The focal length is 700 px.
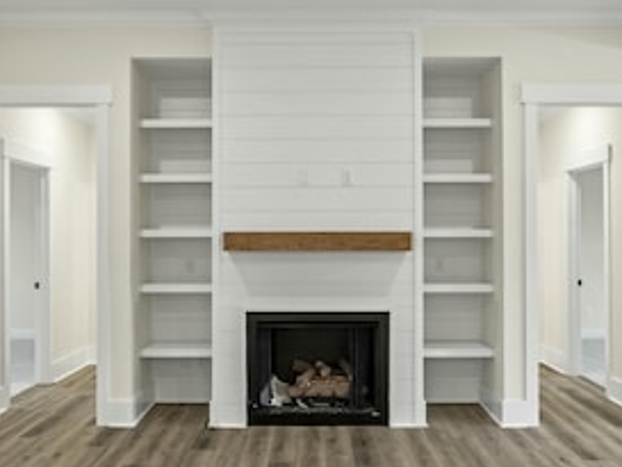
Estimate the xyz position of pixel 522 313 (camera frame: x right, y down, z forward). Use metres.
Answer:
(1.42, 0.53, 4.70)

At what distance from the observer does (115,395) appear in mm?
4650

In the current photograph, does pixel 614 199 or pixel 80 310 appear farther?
pixel 80 310

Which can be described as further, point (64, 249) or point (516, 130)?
point (64, 249)

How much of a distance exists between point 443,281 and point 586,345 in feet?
16.8

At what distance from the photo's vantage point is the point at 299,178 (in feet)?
15.4

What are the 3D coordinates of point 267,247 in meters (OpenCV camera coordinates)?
(-0.28, 0.09, 4.55)

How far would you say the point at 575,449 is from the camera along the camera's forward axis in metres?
4.13

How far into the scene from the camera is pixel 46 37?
4687 millimetres

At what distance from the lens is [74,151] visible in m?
6.64

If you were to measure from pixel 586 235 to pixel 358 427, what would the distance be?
599 cm

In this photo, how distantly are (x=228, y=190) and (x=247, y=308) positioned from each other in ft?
2.63

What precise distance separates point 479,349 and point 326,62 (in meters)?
2.23

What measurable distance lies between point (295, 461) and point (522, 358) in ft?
5.74

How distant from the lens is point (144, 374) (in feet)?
16.8

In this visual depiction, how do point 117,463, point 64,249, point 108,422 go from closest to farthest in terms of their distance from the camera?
point 117,463
point 108,422
point 64,249

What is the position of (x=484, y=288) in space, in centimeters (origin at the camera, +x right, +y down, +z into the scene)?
(118, 37, 479)

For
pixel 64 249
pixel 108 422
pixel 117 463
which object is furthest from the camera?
pixel 64 249

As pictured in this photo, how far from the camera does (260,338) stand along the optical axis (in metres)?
4.68

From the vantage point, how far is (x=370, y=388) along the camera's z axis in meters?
4.79

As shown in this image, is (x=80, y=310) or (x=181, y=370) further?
(x=80, y=310)

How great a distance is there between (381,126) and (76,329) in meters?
3.80

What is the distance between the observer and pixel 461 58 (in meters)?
4.76
